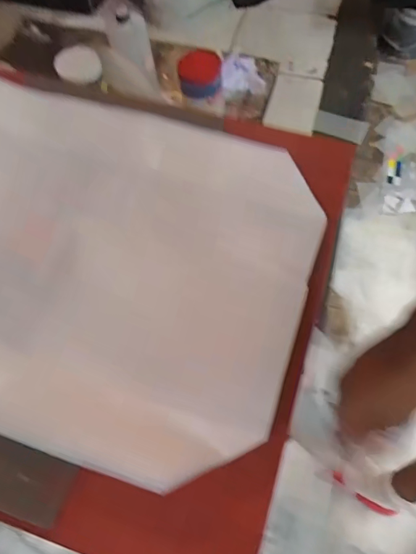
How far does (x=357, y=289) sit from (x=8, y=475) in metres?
1.206

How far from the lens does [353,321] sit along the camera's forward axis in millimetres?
1283

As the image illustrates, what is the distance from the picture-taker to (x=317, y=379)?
1.169 m

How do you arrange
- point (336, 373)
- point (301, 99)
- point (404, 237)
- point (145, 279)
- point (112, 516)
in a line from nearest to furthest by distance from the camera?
point (112, 516) < point (145, 279) < point (336, 373) < point (404, 237) < point (301, 99)

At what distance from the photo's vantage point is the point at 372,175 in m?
1.535

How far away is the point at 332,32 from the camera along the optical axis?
1826 mm

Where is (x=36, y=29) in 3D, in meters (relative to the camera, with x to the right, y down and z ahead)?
(-0.484, -0.696, 1.216)

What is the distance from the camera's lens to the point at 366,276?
4.459 feet

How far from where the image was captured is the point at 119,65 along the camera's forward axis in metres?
0.959

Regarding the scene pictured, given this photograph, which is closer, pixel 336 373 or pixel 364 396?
pixel 364 396

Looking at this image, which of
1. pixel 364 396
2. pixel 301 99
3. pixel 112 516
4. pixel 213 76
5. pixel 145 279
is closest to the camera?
pixel 112 516

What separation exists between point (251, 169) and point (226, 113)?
749 millimetres

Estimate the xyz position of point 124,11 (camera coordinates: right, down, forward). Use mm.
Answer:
(-173, -550, 894)

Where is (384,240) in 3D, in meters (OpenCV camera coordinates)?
(0.576, -0.120, 1.413)

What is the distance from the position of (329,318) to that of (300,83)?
0.955 meters

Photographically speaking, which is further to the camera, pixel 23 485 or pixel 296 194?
pixel 296 194

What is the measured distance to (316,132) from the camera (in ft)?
5.118

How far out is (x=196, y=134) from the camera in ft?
1.303

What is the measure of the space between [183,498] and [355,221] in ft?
4.249

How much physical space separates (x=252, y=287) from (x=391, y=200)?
131.7 cm

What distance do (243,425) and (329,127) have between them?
58.11 inches

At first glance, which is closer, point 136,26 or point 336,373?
point 136,26

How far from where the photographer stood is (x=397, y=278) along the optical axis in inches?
53.30
